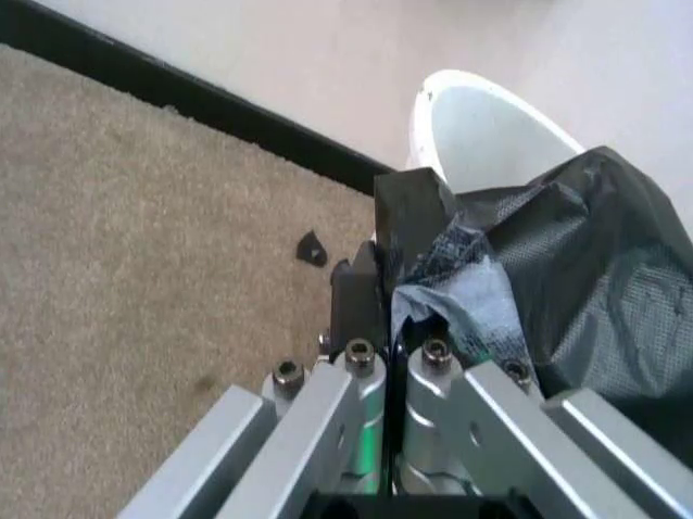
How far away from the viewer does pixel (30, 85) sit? 415 millimetres.
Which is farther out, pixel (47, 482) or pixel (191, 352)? Pixel (191, 352).
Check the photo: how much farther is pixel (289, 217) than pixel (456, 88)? 256 millimetres.
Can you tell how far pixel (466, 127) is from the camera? 284 millimetres.
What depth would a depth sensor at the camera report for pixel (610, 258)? 97 millimetres.
